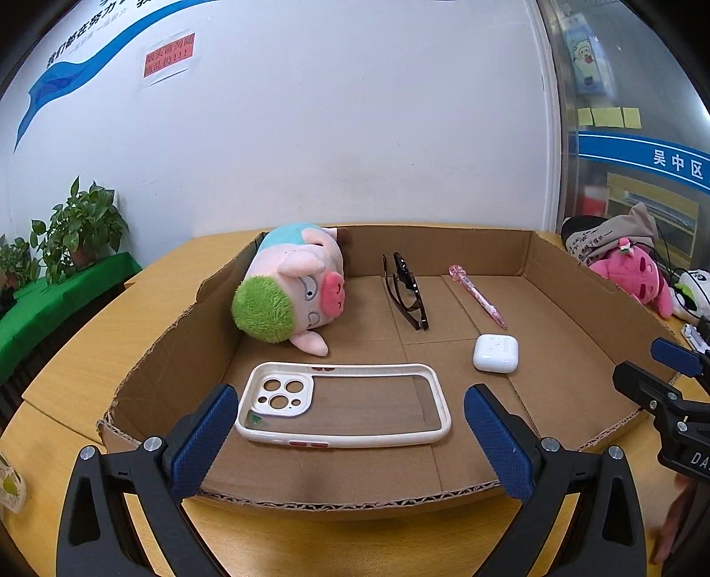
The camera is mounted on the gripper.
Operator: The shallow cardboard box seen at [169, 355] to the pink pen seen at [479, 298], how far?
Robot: 341 millimetres or so.
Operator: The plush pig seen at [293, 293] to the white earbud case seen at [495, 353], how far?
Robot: 184 millimetres or so.
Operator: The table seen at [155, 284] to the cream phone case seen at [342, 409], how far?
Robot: 490 millimetres or so.
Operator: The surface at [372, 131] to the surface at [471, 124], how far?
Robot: 333 millimetres or so.
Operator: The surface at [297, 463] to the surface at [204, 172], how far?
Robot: 900 millimetres or so.
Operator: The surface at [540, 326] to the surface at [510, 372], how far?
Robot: 124 millimetres or so.
